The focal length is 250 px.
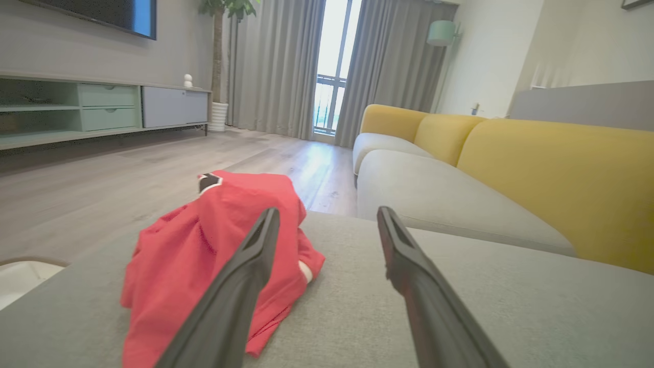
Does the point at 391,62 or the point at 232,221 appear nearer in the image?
the point at 232,221

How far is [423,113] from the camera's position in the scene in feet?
8.96

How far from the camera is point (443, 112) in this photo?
9.718ft

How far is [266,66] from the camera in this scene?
11.545 feet

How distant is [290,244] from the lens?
0.821 ft

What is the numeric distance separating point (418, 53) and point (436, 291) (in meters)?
3.95

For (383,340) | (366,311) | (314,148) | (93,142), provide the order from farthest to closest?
(314,148), (93,142), (366,311), (383,340)

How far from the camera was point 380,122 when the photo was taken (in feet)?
9.06

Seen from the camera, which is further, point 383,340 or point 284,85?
point 284,85

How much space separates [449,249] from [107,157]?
211.7cm

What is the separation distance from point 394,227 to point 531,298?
0.35 metres

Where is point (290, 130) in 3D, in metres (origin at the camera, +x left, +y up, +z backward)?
(0.543, 0.977, -3.762)

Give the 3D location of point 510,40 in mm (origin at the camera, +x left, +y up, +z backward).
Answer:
(-1364, 1149, -1789)

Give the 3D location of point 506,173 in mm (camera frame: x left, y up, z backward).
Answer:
(-809, 97, -1109)

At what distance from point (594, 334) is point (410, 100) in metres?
3.65

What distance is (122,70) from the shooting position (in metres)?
1.99

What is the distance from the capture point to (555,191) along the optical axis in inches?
32.36

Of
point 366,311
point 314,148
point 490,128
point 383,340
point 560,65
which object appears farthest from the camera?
point 314,148

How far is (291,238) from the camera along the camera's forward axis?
0.833 feet

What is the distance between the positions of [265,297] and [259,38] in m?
4.00

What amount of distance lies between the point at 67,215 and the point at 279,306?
1.23 meters

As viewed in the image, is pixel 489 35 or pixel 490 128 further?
pixel 489 35

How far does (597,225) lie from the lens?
653 millimetres
